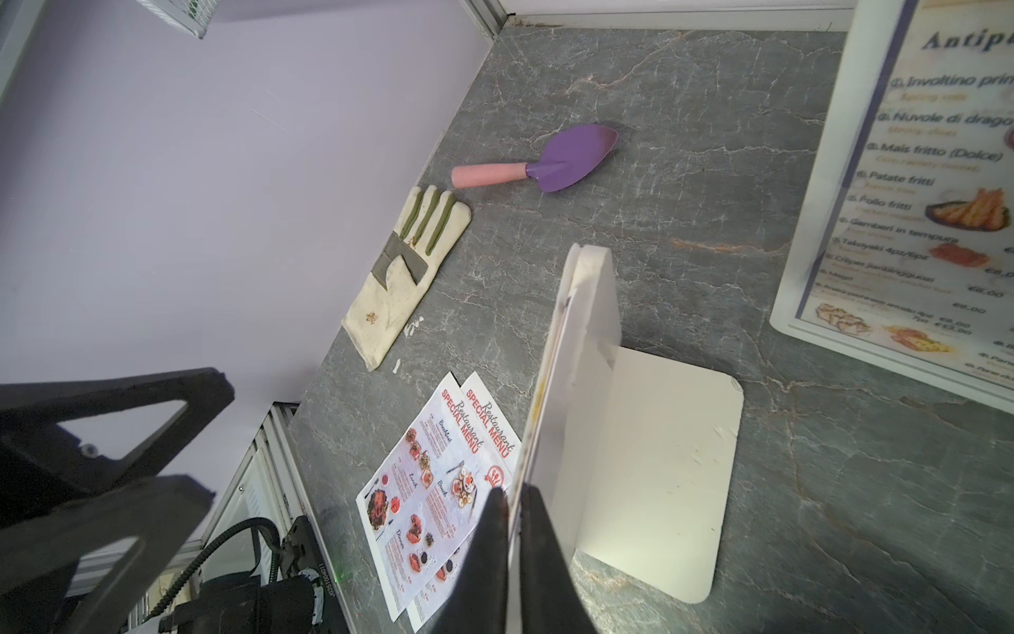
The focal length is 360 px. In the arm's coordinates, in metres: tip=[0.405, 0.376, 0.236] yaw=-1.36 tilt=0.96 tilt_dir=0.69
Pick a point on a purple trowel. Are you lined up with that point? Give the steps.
Purple trowel: pixel (575, 150)
Spot straight below the gripper: (670, 473)
Offset right in the image ≈ -0.053 m
Offset up in the image ≈ 0.299 m
Image right, in the arm's axes = (cos(yaw), sin(yaw)) = (cos(-1.36), sin(-1.36)) = (0.209, -0.978)
Image up, in the arm's axes = (-sin(yaw), cos(yaw)) = (0.978, 0.209)
Move = offset right * image right + offset up * image up = -0.053 * (0.209, -0.978) + 0.299 * (0.978, 0.209) = (0.281, 0.114) m
Goal = tip + move = (0.405, 0.376) + (0.281, 0.114) = (0.686, 0.490) m
Distance to move = sqrt(0.281^2 + 0.114^2) = 0.303 m
Lined up (within 0.02 m)? 0.303 >= 0.02, so no
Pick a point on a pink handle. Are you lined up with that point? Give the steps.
Pink handle: pixel (498, 173)
Spot straight below the gripper: (670, 473)
Offset right in the image ≈ -0.149 m
Offset up in the image ≈ 0.308 m
Image right, in the arm's axes = (cos(yaw), sin(yaw)) = (cos(-1.36), sin(-1.36)) = (0.209, -0.978)
Image up, in the arm's axes = (-sin(yaw), cos(yaw)) = (0.978, 0.209)
Move = offset right * image right + offset up * image up = -0.149 * (0.209, -0.978) + 0.308 * (0.978, 0.209) = (0.270, 0.210) m
Goal = tip + move = (0.405, 0.376) + (0.270, 0.210) = (0.675, 0.586) m
Distance to move = sqrt(0.270^2 + 0.210^2) = 0.342 m
Lined up (within 0.02 m)? 0.342 >= 0.02, so no
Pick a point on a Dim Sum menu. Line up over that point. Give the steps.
Dim Sum menu: pixel (910, 287)
Spot straight below the gripper: (670, 473)
Offset right in the image ≈ 0.132 m
Offset up in the image ≈ 0.083 m
Image right, in the arm's axes = (cos(yaw), sin(yaw)) = (cos(-1.36), sin(-1.36)) = (0.209, -0.978)
Image up, in the arm's axes = (-sin(yaw), cos(yaw)) = (0.978, 0.209)
Move = offset right * image right + offset up * image up = 0.132 * (0.209, -0.978) + 0.083 * (0.978, 0.209) = (0.109, -0.112) m
Goal = tip + move = (0.405, 0.376) + (0.109, -0.112) = (0.514, 0.264) m
Distance to move = sqrt(0.109^2 + (-0.112)^2) = 0.156 m
Lined up before moving (within 0.02 m)? 0.156 >= 0.02, so no
